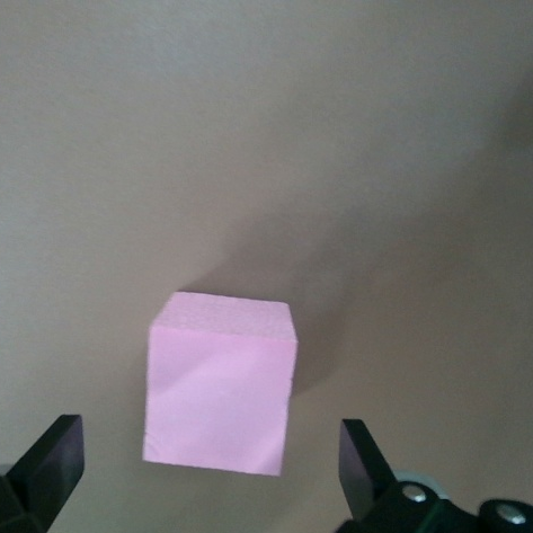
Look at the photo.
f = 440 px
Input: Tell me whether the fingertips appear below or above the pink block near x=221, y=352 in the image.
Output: below
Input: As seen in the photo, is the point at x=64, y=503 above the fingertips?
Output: no
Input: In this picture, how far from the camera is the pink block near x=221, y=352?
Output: 17.5 cm
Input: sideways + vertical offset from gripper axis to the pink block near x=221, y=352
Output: right: 0.3 cm and up: 3.1 cm
